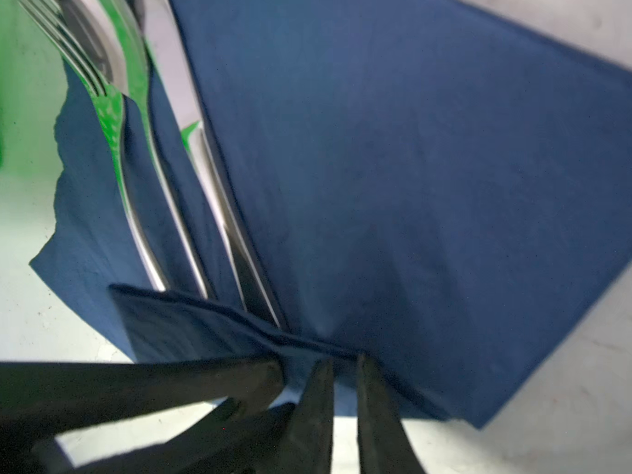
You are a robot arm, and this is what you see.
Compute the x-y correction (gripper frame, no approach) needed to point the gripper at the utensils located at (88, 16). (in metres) left by 0.083 metres and up by 0.092 metres
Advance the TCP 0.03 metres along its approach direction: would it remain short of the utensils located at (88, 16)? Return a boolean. true
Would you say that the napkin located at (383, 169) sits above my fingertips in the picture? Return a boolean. true
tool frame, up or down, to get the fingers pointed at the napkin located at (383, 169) up
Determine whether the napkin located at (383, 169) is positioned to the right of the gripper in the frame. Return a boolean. true
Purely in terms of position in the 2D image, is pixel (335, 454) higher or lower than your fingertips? lower
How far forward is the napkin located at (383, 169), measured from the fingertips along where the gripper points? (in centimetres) ~1.1 centimetres
